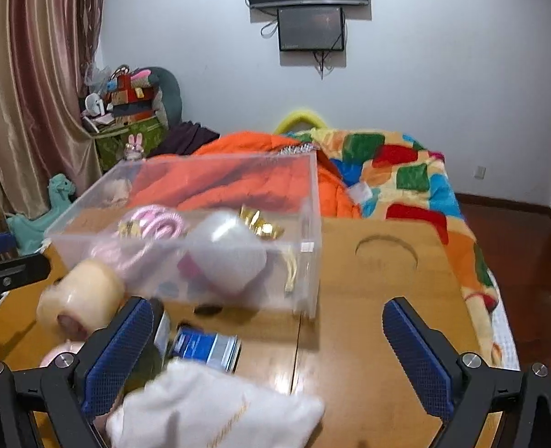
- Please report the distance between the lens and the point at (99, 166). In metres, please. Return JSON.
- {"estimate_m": 1.70}
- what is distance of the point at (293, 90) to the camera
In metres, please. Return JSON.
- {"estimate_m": 1.67}
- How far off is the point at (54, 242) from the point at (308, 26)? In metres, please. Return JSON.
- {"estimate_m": 1.70}
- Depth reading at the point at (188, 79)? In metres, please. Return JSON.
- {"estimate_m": 1.75}
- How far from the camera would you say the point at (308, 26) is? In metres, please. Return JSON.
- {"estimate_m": 1.36}
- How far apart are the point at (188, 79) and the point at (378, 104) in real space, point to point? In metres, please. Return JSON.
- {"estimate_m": 1.30}
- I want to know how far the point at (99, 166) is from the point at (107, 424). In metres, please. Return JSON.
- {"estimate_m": 2.03}
